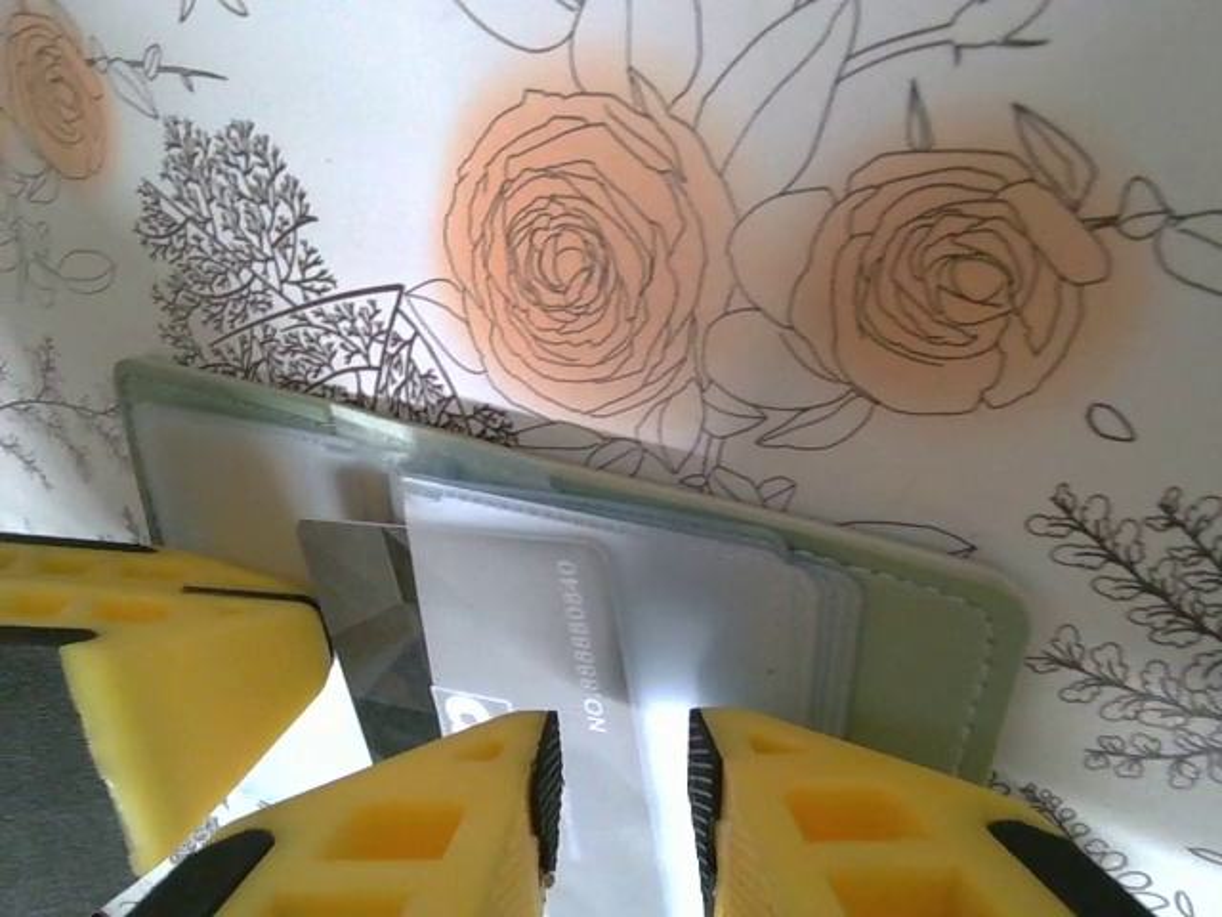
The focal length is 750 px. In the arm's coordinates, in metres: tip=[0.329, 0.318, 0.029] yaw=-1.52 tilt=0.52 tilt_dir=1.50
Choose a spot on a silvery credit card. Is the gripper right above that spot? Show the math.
Silvery credit card: pixel (371, 612)
Where the gripper would land: (656, 702)
Error right in the image ≈ -0.051 m
Error up in the image ≈ 0.000 m
Image right, in the arm's axes = (cos(yaw), sin(yaw)) = (cos(-1.52), sin(-1.52)) = (0.051, -0.999)
Image up, in the arm's axes = (-sin(yaw), cos(yaw)) = (0.999, 0.051)
Move = error right * image right + error up * image up = -0.051 * (0.051, -0.999) + 0.000 * (0.999, 0.051) = (-0.003, 0.051) m
New position = tip + move = (0.329, 0.318) + (-0.003, 0.051) = (0.326, 0.369) m
Length of the move = sqrt((-0.003)^2 + 0.051^2) = 0.051 m
Lined up (within 0.02 m)? 0.051 >= 0.02, so no
